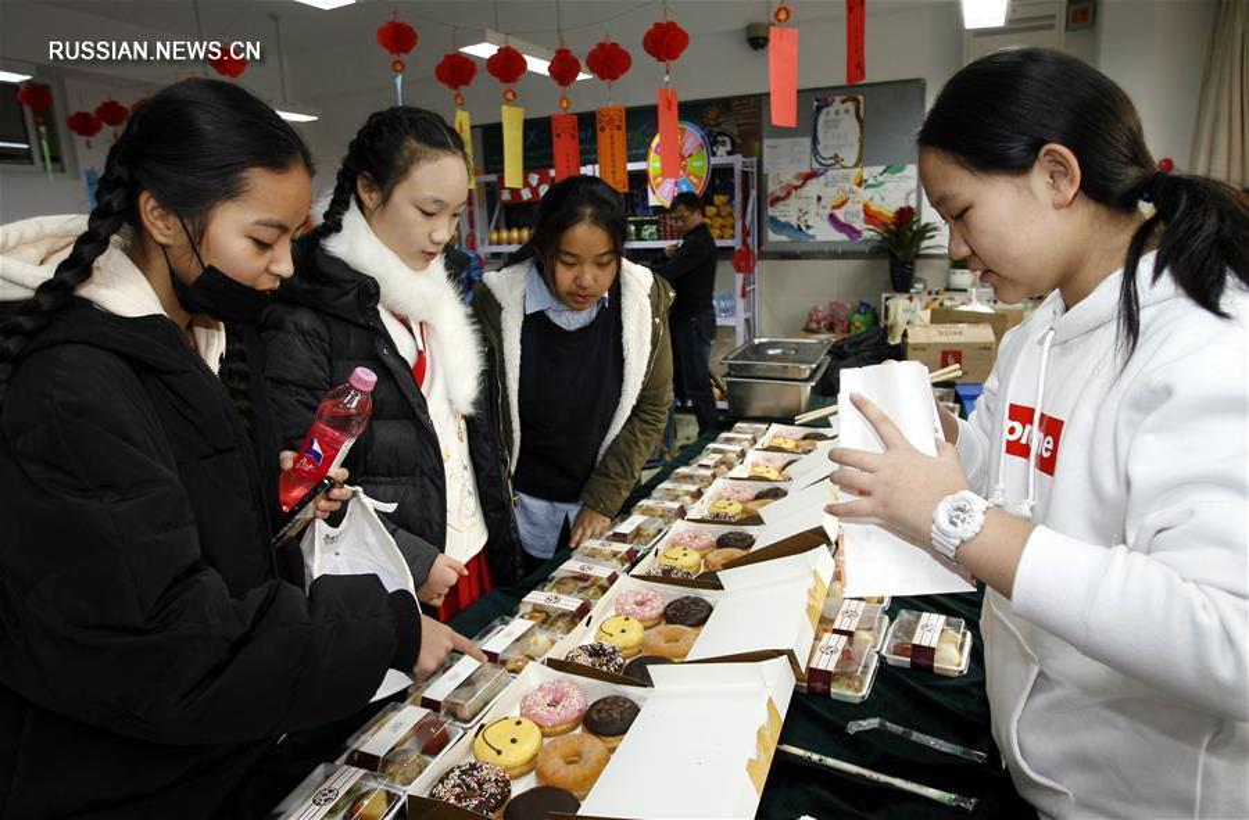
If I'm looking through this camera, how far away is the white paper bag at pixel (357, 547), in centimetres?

124.8 cm

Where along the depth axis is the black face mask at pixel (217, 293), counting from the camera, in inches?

41.4 in

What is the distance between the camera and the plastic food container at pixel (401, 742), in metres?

1.096 m

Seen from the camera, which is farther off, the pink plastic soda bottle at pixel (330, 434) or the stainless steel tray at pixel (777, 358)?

the stainless steel tray

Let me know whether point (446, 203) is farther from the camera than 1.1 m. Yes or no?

yes

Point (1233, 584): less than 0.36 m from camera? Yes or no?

no

